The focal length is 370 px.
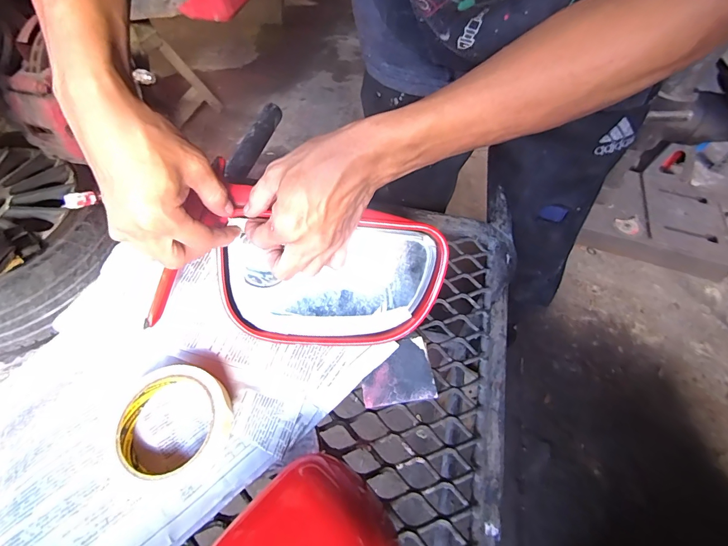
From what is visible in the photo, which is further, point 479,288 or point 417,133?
point 479,288

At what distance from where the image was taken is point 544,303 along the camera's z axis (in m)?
0.615

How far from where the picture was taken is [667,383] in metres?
0.916

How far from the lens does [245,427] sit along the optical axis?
32.3 cm

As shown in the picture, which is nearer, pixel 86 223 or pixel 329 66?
pixel 86 223

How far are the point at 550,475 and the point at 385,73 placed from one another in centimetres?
86.4

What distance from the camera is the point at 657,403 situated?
0.864 m

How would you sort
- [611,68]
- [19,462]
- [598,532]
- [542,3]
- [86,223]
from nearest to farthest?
[611,68] → [542,3] → [19,462] → [598,532] → [86,223]

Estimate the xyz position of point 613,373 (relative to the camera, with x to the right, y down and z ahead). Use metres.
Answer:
(0.620, 0.250, 0.911)

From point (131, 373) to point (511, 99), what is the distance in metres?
0.396

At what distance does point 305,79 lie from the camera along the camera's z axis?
64.89 inches

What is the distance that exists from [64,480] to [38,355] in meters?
0.161

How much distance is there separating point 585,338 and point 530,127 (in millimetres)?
929

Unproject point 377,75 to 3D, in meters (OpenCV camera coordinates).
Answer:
(0.016, -0.234, 0.433)

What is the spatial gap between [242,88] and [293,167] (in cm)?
158.5

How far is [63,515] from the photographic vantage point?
0.292 metres

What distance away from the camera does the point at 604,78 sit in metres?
0.209

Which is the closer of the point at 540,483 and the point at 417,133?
the point at 417,133

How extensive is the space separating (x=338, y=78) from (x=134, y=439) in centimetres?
172.0

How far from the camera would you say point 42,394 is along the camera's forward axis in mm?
363

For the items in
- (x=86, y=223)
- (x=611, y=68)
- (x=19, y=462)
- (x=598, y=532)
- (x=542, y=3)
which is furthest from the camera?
(x=86, y=223)

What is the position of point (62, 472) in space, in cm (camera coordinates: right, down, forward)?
(-25.3, 16.7, 30.8)

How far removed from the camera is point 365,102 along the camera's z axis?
483mm
